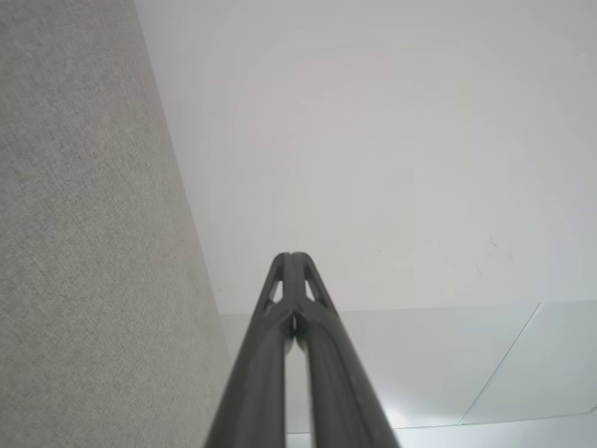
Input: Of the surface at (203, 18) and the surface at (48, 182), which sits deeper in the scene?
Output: surface at (203, 18)
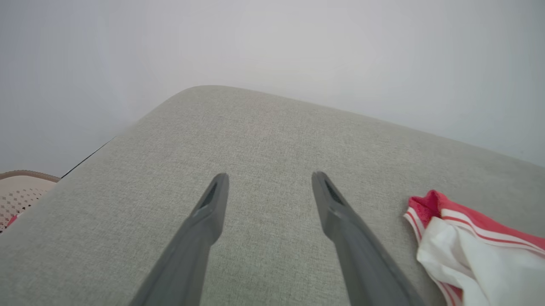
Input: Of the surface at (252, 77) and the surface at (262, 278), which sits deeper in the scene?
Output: surface at (252, 77)
